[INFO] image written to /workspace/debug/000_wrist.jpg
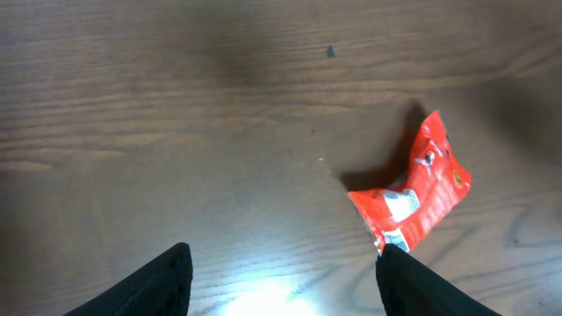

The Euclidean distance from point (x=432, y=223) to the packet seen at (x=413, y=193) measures 0.053m.
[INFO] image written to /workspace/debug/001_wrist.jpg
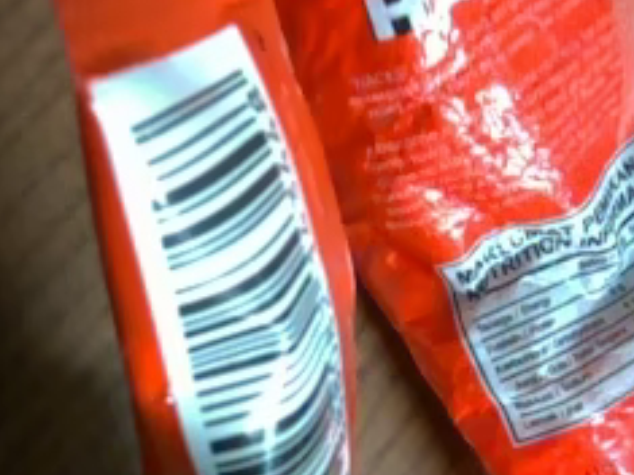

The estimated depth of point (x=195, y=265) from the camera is 0.051m.
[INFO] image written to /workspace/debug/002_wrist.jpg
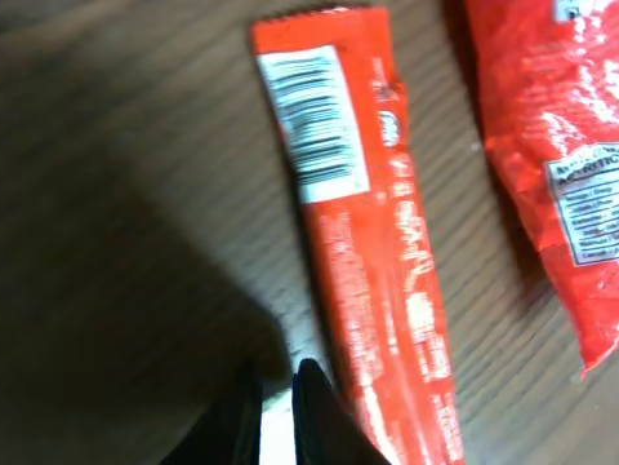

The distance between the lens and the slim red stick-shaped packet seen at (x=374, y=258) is 0.097m.
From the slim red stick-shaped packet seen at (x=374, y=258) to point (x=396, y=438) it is 0.044m.
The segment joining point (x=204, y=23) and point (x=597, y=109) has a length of 0.090m.
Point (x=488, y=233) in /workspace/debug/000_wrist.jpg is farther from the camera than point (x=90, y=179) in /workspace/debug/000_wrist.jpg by 0.062m.
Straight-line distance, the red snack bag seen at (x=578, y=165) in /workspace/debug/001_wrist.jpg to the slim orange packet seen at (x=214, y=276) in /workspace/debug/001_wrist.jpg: 0.080m.
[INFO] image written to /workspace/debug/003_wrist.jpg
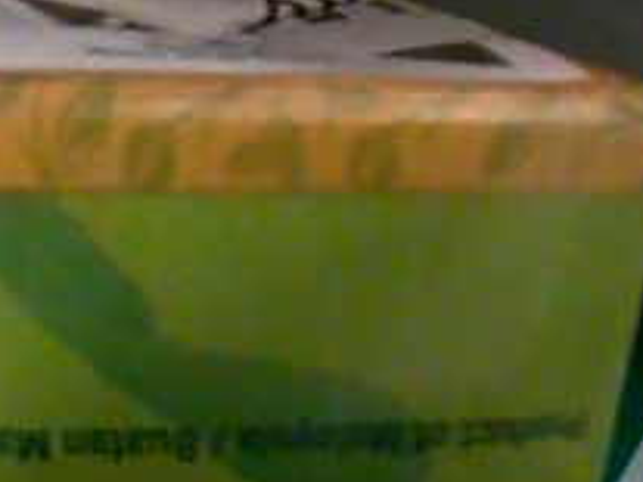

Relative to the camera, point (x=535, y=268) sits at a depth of 0.051m.
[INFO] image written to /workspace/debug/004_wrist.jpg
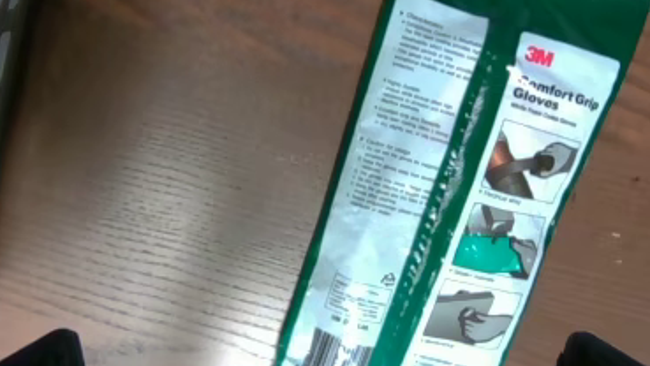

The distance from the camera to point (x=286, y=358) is 0.349m.
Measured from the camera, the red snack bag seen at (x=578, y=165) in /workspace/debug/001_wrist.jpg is 0.119m away.
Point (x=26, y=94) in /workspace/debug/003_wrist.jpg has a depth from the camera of 0.045m.
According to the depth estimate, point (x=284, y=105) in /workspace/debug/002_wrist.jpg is 0.091m from the camera.
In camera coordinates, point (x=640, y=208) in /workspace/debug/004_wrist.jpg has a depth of 0.345m.
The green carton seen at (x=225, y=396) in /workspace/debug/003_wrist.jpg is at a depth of 0.049m.
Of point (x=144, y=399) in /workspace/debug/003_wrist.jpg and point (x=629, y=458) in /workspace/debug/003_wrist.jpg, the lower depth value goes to point (x=144, y=399) in /workspace/debug/003_wrist.jpg.
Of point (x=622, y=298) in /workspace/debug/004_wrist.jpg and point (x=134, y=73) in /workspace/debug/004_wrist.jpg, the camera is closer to point (x=134, y=73) in /workspace/debug/004_wrist.jpg.
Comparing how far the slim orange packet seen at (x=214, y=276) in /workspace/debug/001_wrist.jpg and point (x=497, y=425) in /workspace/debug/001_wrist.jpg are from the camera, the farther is point (x=497, y=425) in /workspace/debug/001_wrist.jpg.
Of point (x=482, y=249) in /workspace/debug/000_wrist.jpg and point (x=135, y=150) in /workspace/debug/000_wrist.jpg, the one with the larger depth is point (x=482, y=249) in /workspace/debug/000_wrist.jpg.
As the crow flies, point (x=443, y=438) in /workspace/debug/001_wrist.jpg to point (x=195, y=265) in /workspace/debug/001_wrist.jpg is 0.095m.
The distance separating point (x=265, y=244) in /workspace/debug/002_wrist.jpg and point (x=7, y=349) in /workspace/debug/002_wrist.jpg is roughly 0.055m.
